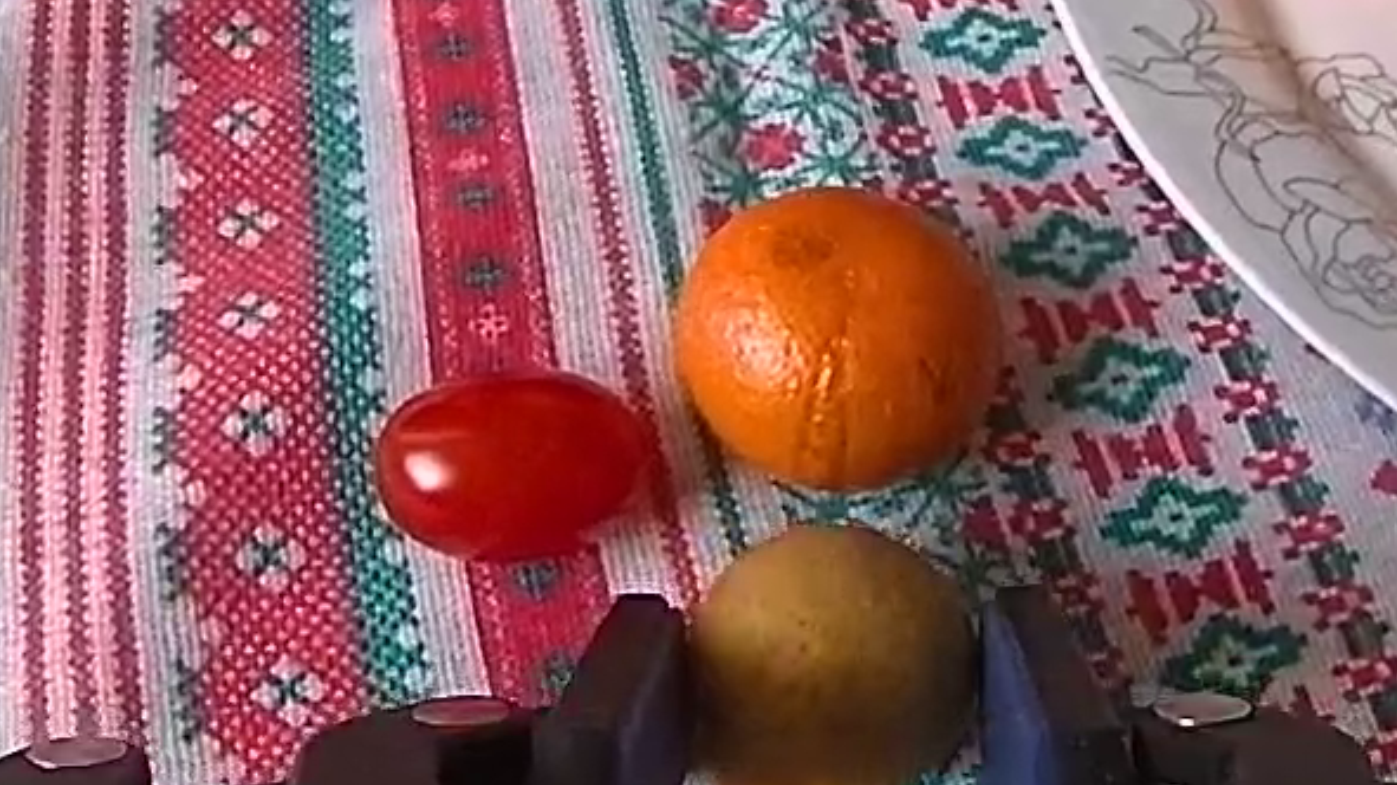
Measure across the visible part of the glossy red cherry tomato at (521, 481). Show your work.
Physical size: about 1.8 cm
Edge pixels: (513, 373), (528, 559)
Size in pixels = sqrt((528 - 513)^2 + (559 - 373)^2) = 187 px
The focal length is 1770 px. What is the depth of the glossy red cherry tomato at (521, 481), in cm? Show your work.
Distance from the camera = focal length * physical size / size in pixels = 1770 * 1.8 / 187 = 17.0 cm
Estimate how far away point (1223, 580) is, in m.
0.183
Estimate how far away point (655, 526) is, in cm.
17.9
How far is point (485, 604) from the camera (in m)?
0.171
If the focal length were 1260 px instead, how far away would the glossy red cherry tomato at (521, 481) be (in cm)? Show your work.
Distance from the camera = focal length * physical size / size in pixels = 1260 * 1.8 / 187 = 12.1 cm
